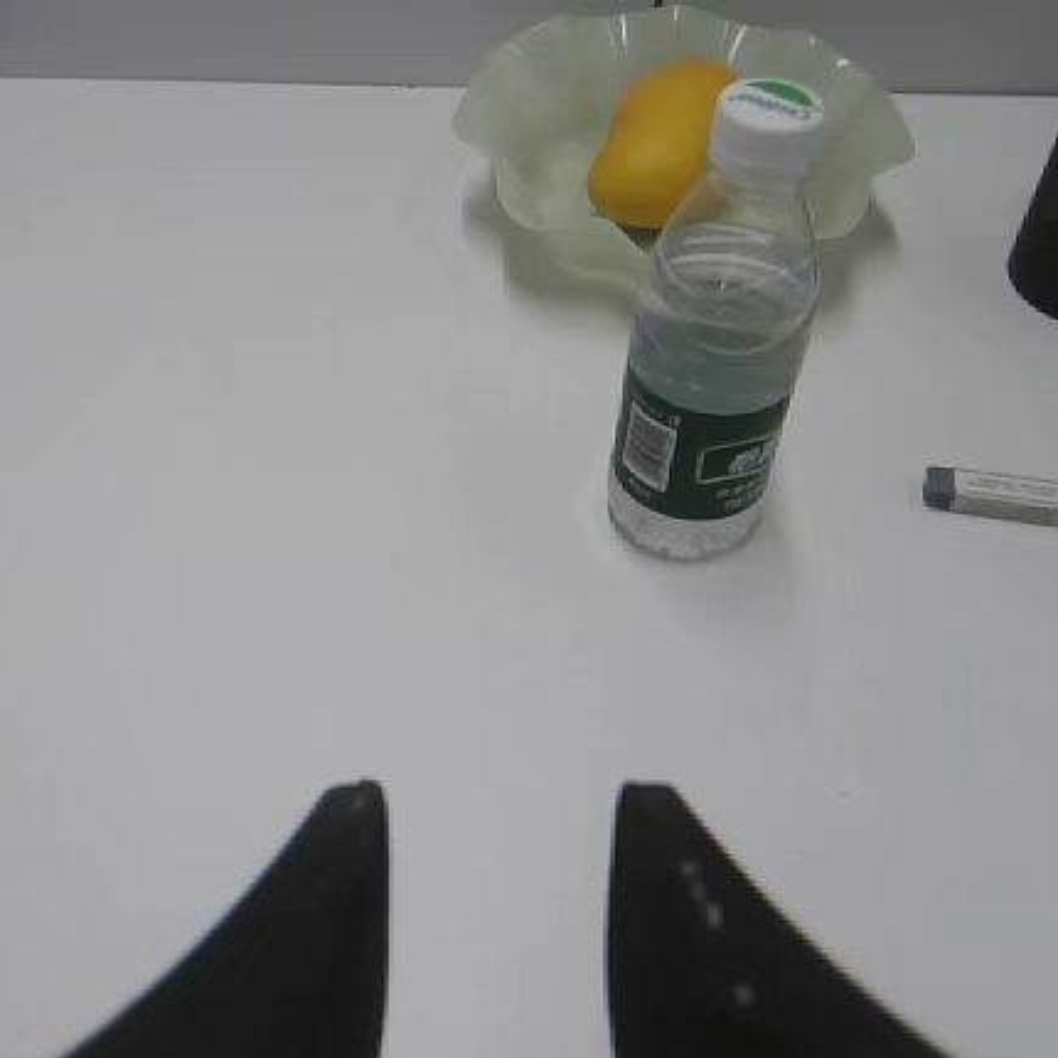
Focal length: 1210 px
- A crop window starts centred on the image; to move it farther from the eraser, should it slide left or right?
a: left
b: right
- a
- Cutting a strip off one side of this photo to lose the bottle at pixel (729, 294) but keep the eraser, which side should I cut, right or left?
a: left
b: right
- a
